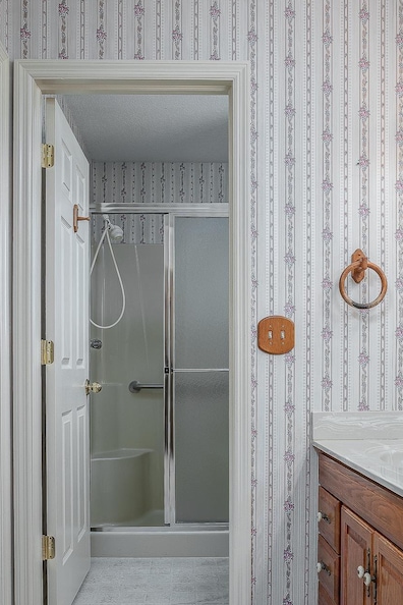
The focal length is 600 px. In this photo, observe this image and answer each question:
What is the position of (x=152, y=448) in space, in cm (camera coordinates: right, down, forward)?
(-31, 92, 368)

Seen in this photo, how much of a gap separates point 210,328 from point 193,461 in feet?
2.76

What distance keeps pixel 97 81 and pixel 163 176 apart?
197 cm

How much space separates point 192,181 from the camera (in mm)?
4376

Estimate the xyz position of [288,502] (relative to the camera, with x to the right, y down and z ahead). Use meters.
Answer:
(0.34, 0.78, 2.25)

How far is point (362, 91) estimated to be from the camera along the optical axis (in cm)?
242

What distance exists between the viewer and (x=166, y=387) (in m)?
3.70

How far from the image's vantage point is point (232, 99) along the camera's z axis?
2.42 meters

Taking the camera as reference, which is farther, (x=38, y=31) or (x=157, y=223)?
(x=157, y=223)

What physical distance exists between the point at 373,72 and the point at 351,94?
0.12 metres

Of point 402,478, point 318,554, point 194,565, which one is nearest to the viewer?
point 402,478

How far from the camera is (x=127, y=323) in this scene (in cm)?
377

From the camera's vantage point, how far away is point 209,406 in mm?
3693

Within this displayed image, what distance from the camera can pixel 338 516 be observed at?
6.31 ft

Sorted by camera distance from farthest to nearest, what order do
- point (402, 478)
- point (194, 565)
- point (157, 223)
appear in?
point (157, 223) > point (194, 565) > point (402, 478)

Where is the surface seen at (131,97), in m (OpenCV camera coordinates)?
(-0.37, -1.08, 3.33)

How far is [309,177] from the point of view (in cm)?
238

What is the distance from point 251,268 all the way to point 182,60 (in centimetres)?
83

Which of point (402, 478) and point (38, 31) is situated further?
point (38, 31)

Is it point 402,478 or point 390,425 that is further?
point 390,425

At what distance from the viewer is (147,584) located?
2930mm

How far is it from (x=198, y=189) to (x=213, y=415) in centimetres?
165

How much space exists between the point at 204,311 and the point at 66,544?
1.71 m
